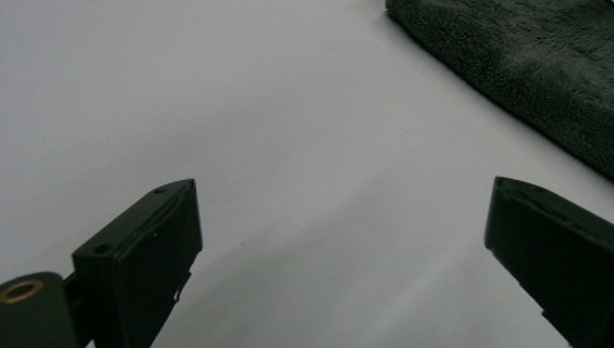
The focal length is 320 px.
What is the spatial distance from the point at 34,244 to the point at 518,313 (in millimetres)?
193

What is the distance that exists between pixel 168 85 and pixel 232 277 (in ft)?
0.364

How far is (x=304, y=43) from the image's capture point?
20.4cm

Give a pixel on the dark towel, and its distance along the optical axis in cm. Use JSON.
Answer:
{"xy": [530, 61], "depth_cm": 18.4}

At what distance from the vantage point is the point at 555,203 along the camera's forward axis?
7.3cm

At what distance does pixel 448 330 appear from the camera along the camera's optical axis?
0.403 ft

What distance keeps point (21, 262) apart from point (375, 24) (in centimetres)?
23.0

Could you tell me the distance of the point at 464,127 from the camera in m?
0.180

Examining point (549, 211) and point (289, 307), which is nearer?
point (549, 211)

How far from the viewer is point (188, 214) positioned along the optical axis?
83 mm

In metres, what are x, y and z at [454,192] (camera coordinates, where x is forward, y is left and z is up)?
(0.156, -0.072, -0.009)

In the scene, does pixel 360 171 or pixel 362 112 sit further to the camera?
pixel 362 112

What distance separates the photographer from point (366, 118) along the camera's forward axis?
17.6 centimetres

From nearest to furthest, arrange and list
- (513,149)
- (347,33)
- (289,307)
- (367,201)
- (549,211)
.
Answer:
(549,211) → (289,307) → (367,201) → (513,149) → (347,33)

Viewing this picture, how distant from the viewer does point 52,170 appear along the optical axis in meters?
0.142

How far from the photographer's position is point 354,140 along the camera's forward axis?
0.167m

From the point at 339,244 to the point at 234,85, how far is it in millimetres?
105

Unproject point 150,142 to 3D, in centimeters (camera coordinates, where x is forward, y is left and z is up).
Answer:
(15.5, 7.5, 1.5)
